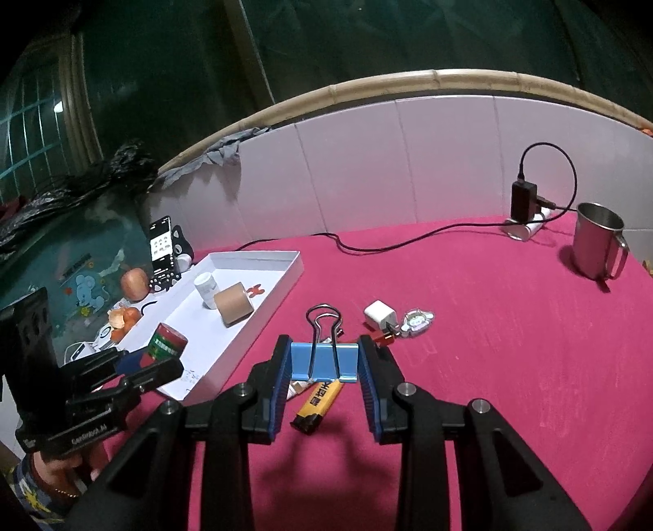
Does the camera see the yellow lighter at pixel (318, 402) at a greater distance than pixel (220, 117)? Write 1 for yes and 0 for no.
0
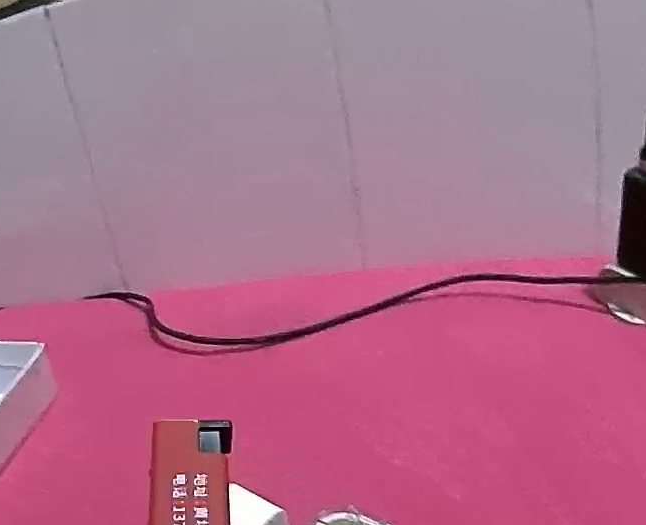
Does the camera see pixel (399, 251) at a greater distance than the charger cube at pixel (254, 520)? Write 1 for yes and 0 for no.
1
